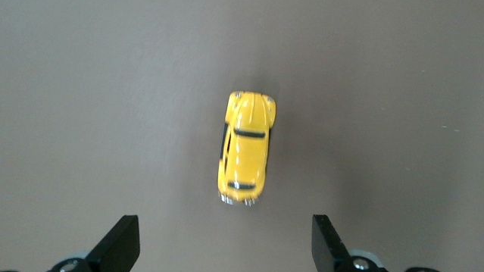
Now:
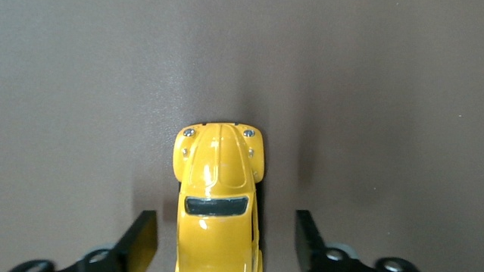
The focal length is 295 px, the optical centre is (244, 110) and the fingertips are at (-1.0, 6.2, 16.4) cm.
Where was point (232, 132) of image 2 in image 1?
[260, 98]
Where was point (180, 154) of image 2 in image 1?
[231, 106]
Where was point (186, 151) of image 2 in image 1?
[235, 105]
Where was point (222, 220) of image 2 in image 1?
[251, 141]
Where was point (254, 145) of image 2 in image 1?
[271, 106]
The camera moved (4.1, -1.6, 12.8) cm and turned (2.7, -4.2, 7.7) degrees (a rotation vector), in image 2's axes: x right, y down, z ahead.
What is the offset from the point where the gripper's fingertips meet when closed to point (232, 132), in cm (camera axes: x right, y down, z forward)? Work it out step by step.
In image 1: (260, 98)
Lens distortion: small
With the camera's turn undone = (260, 98) rotated by (-2.7, 4.2, -7.7) degrees = (281, 108)
Shift in x = 281 - 232 = 49 px
Pixels from centre = 281 - 244 = 37 px
Depth = (focal length * move right - pixels from centre * move ahead) / shift = (295 * 4.1 - 37 * 12.8) / 49 = (1209.5 - 473.6) / 49 = 735.9 / 49 = 15.0 cm
Right of the camera = (x - centre x) * depth / focal length = (232 - 244) * 15.0 / 295 = -0.6 cm
Down from the camera = (y - centre y) * depth / focal length = (132 - 110) * 15.0 / 295 = 1.1 cm
Offset = (right, down, depth) - fingertips = (-0.6, 1.1, 15.0) - (-1.0, 6.2, 16.4) = (0.4, -5.1, -1.4) cm
Between the fingers? no
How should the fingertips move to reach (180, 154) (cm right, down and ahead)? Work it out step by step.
In image 1: (231, 106)
Lens distortion: small
With the camera's turn undone = (231, 106) rotated by (-2.7, 4.2, -7.7) degrees = (253, 120)
Shift in x = 253 - 180 = 73 px
Pixels from centre = 253 - 244 = 9 px
Depth = (focal length * move right - pixels from centre * move ahead) / shift = (295 * 4.1 - 9 * 12.8) / 73 = (1209.5 - 115.2) / 73 = 1094.3 / 73 = 15.0 cm
Right of the camera = (x - centre x) * depth / focal length = (180 - 244) * 15.0 / 295 = -3.3 cm
Down from the camera = (y - centre y) * depth / focal length = (154 - 110) * 15.0 / 295 = 2.2 cm
Offset = (right, down, depth) - fingertips = (-3.3, 2.2, 15.0) - (-1.0, 6.2, 16.4) = (-2.3, -4.0, -1.4) cm
Between the fingers? no
